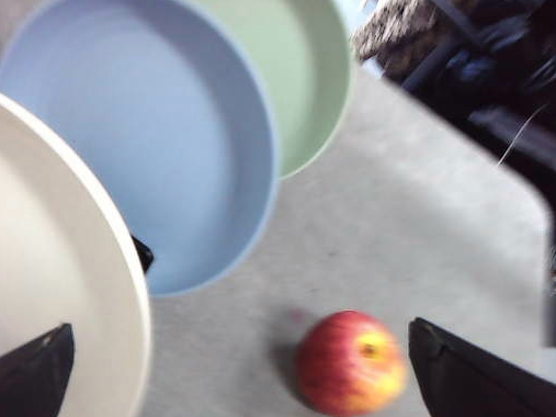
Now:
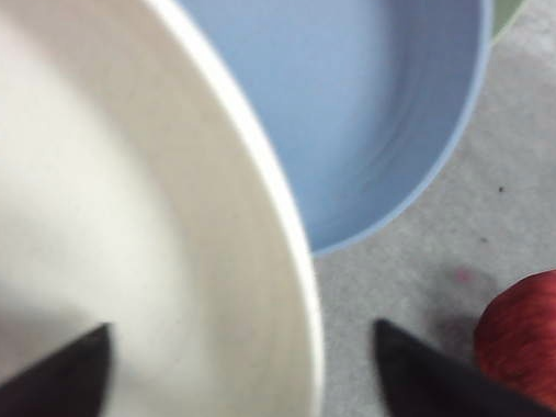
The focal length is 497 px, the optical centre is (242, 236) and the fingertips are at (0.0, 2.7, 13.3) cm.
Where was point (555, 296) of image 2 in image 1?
[335, 327]
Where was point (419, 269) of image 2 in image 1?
[265, 309]
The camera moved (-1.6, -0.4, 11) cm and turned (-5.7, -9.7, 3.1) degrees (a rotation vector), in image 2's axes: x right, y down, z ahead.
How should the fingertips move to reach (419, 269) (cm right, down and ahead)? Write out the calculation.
Same point in image 1: (265, 309)
Lens distortion: small
With the camera's turn undone = (265, 309) rotated by (5.7, 9.7, -3.1) degrees = (353, 256)
Shift in x = 353 - 419 = -66 px
Pixels from centre = 353 - 242 = 111 px
Depth = (focal length * move right - pixels from centre * move ahead) / shift = (497 * (-1.6) - 111 * 11) / (-66) = (-795.2 - 1221) / (-66) = -2016.2 / (-66) = 30.5 cm
Right of the camera = (x - centre x) * depth / focal length = (419 - 242) * 30.5 / 497 = 10.9 cm
Down from the camera = (y - centre y) * depth / focal length = (269 - 236) * 30.5 / 497 = 2.0 cm
Offset = (right, down, depth) - fingertips = (10.9, 2.0, 30.5) - (0.0, 2.7, 13.3) = (10.9, -0.7, 17.2) cm
Between the fingers? no
